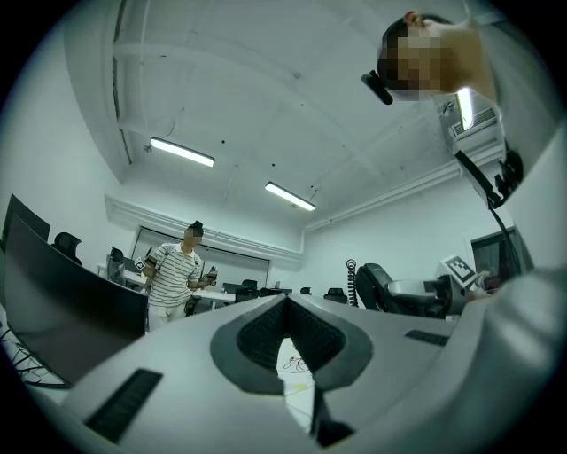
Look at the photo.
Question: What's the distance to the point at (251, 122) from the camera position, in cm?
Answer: 185.3 centimetres

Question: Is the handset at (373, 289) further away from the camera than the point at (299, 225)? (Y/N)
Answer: N

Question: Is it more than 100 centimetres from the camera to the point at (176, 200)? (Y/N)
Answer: Y

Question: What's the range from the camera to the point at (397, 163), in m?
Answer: 2.070 metres

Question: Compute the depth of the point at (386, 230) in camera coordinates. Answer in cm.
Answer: 246.0 centimetres

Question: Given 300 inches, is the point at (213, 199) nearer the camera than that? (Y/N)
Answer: Y

